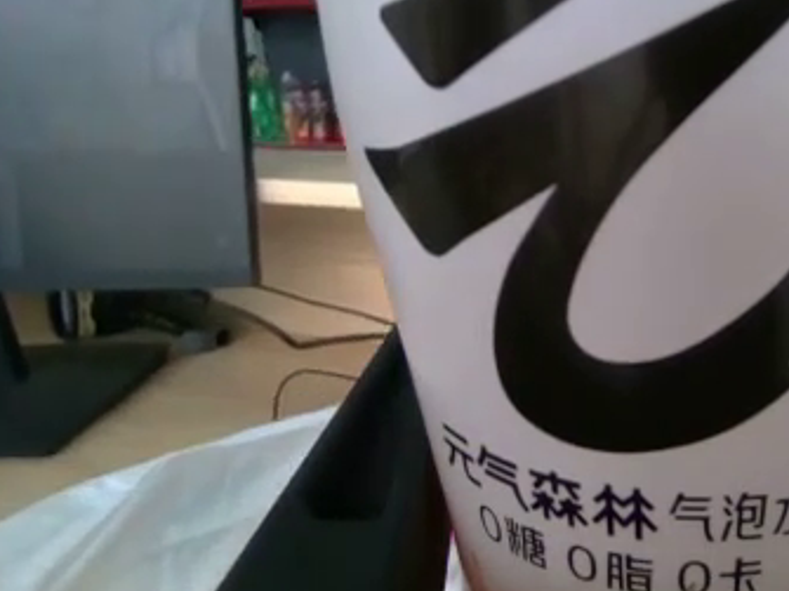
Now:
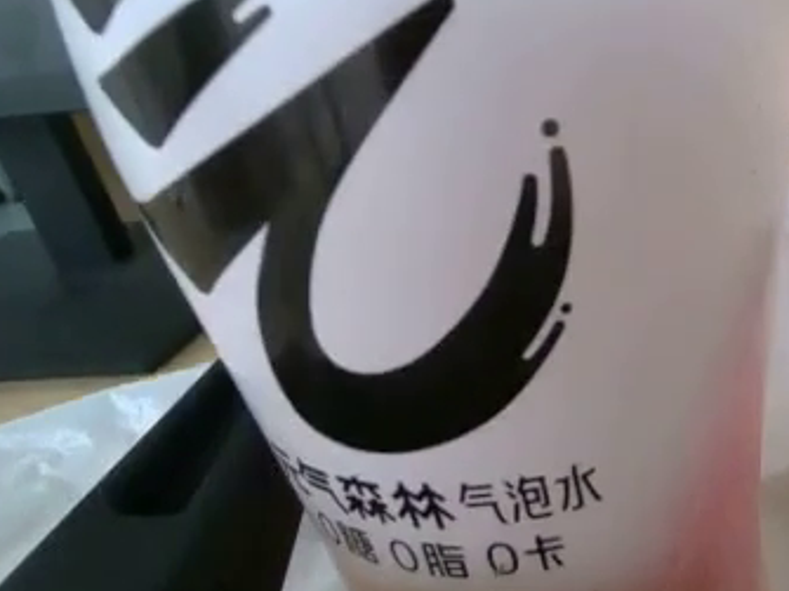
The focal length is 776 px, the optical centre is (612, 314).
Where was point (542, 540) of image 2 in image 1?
moved
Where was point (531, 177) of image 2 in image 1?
moved
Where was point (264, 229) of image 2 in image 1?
moved
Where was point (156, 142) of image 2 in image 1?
moved
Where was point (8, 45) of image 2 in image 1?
out of view
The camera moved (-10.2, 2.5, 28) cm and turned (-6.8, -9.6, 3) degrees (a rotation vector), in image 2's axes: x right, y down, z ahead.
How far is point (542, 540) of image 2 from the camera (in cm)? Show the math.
In image 1: it moved, so can't triangulate
Depth ≈ 7.1 cm
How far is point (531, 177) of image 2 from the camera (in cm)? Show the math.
In image 1: it moved, so can't triangulate
Depth ≈ 5.5 cm
